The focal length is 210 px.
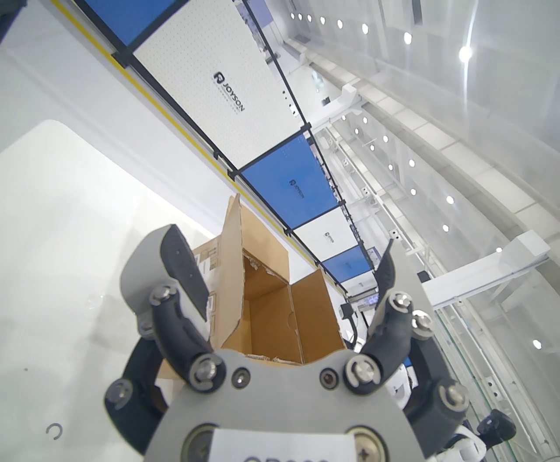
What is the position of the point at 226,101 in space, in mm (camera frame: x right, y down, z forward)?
(-603, -1361, 2145)

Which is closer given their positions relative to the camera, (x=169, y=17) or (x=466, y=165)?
(x=169, y=17)

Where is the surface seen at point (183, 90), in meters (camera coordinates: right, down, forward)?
(-0.997, -1.397, 2.002)

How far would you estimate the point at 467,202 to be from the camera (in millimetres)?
4702

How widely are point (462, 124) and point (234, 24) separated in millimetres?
5037

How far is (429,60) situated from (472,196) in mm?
3141

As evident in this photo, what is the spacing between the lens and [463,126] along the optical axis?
427.9 cm

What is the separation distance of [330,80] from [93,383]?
29.114 feet

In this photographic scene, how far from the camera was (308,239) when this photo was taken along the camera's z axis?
4167 mm

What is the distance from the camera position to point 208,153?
2.476 meters

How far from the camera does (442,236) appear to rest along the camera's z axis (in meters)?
5.936

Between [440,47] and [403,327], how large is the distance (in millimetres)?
5992

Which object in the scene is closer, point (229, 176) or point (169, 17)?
point (169, 17)

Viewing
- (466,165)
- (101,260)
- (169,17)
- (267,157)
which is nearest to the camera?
(101,260)

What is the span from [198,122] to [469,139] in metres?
5.434

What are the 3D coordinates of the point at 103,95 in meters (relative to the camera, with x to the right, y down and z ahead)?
(-1.290, -0.968, 1.381)

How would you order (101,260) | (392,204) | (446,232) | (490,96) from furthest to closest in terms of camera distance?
(392,204) → (446,232) → (490,96) → (101,260)

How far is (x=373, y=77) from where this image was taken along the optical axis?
5911 mm

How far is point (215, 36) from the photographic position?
172.9 cm

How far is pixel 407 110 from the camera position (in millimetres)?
5419

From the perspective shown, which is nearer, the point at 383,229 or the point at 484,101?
the point at 484,101

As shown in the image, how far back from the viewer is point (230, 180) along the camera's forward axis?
8.935 feet

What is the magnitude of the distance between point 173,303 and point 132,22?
257.4cm
